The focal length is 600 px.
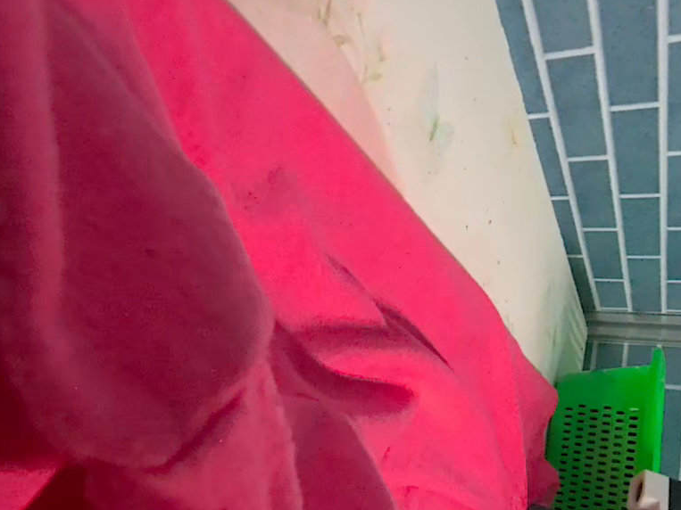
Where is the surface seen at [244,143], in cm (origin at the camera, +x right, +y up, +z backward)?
(-2.7, 2.7, -17.8)

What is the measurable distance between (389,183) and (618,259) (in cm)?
55.7

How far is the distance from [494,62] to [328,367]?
0.258m

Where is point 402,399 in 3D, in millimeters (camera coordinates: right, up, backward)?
(27, -61, -255)

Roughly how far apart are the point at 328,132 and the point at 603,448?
0.475 meters

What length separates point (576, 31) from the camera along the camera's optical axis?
1.481 ft

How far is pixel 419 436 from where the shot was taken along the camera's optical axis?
0.278 m

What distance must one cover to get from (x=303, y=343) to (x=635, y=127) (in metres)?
0.426

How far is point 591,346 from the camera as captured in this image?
845 mm

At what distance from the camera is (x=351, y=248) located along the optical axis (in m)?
0.229

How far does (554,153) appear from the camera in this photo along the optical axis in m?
0.572

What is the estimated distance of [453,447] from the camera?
31.3 centimetres

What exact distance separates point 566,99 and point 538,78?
0.033 meters

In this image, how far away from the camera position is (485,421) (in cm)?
34.6

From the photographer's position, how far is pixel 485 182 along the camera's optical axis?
15.50 inches

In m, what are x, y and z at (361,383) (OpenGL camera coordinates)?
(0.008, -0.049, -0.228)

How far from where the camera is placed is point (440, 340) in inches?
11.74
